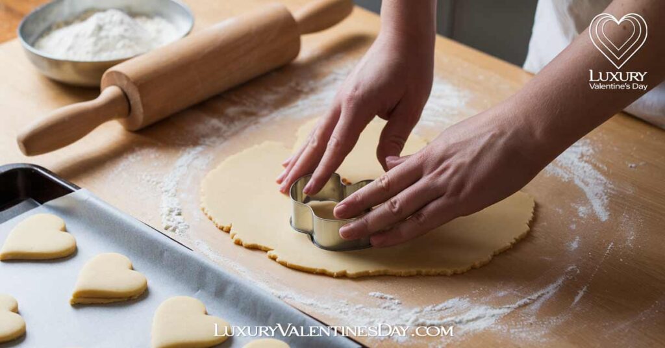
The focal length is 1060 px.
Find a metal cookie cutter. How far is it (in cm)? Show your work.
Location: (321, 224)
Edges: (301, 178), (347, 250)
Apparent span = sqrt((347 - 301)^2 + (250 - 178)^2) = 85 px
True span: about 7.6 cm
Depth = focal length * true span / apparent span = 1060 * 7.6 / 85 = 94.8 cm
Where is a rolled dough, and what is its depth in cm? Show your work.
Location: (273, 235)
Edges: (201, 195), (521, 237)
Apparent span = sqrt((521 - 201)^2 + (237 - 195)^2) = 323 px
True span: about 29.1 cm
Depth = focal length * true span / apparent span = 1060 * 29.1 / 323 = 95.5 cm
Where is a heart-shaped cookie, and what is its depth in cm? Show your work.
Location: (108, 281)
Edges: (75, 287), (143, 275)
Apparent span = sqrt((143 - 75)^2 + (287 - 275)^2) = 69 px
True span: about 5.7 cm
Depth = focal length * true span / apparent span = 1060 * 5.7 / 69 = 87.6 cm
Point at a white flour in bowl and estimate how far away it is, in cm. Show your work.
Location: (106, 36)
Edges: (34, 43), (175, 30)
Apparent span = sqrt((175 - 34)^2 + (43 - 30)^2) = 142 px
True span: about 15.8 cm
Depth = focal length * true span / apparent span = 1060 * 15.8 / 142 = 117.9 cm
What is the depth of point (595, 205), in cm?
98.3
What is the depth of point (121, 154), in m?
1.067
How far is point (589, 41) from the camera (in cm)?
88.2
